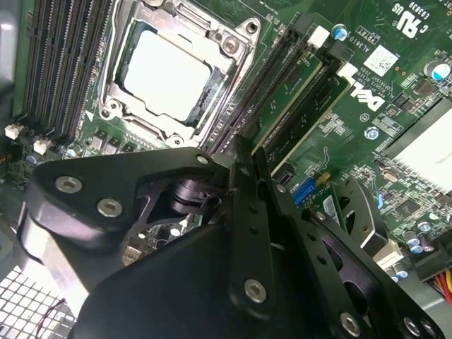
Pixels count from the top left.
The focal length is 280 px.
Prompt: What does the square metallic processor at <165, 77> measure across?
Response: 4.4 centimetres

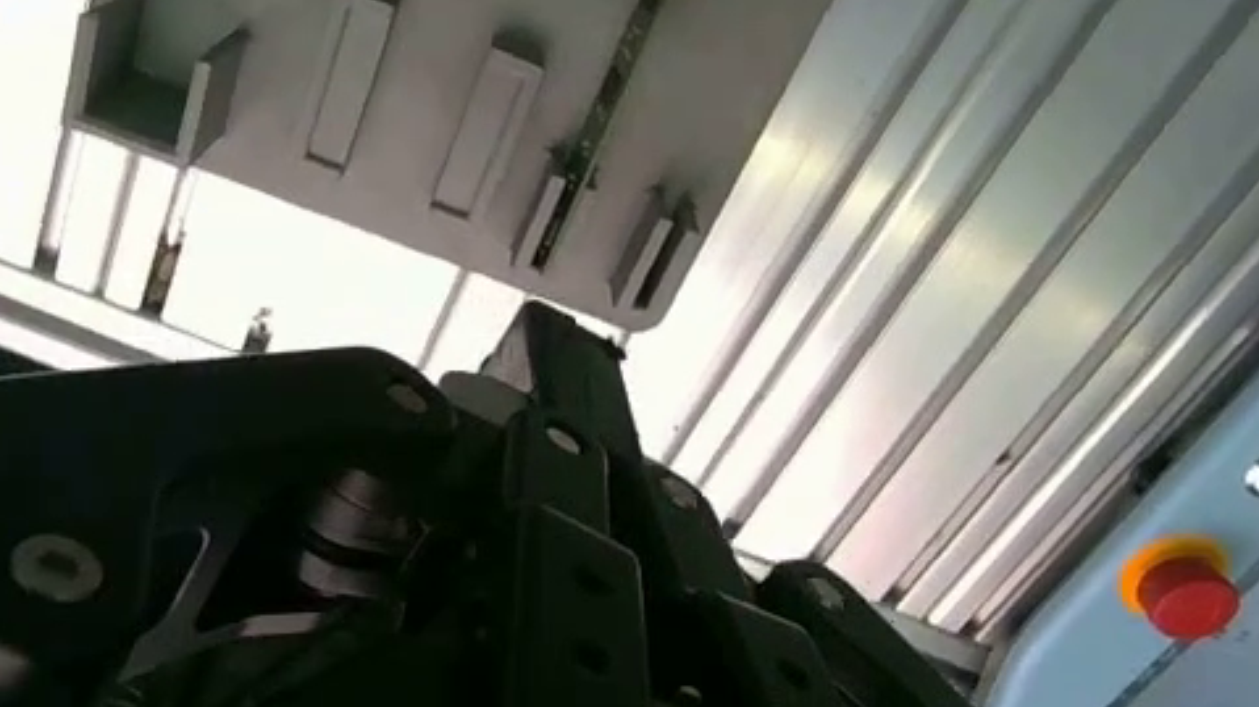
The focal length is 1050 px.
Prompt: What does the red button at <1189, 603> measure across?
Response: 3.0 centimetres

